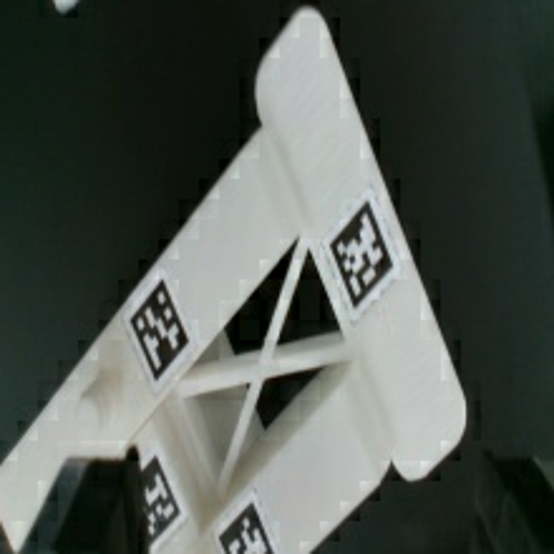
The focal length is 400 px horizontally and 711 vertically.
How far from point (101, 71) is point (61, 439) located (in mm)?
150

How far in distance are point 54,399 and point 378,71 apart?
206mm

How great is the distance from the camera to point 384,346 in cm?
17.6

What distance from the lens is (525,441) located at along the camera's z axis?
0.257m

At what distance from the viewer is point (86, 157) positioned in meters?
0.286

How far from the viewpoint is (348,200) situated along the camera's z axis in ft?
0.564

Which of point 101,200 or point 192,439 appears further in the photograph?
point 101,200

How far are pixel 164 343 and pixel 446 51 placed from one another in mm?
188

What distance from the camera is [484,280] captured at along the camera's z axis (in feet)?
0.820

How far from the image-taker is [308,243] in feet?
0.579

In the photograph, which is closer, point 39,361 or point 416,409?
point 416,409

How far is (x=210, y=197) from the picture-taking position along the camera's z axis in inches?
6.84

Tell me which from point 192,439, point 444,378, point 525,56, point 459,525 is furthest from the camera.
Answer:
point 459,525

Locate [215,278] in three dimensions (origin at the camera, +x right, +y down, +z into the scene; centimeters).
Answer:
(-2.7, 0.0, 17.5)

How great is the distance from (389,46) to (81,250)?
0.750 feet

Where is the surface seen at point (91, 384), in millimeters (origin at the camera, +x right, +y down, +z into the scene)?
(-83, 27, 181)

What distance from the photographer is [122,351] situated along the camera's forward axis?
0.610 feet

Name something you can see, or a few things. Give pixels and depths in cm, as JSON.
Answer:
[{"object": "solid bar", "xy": [250, 212], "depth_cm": 17.1}]
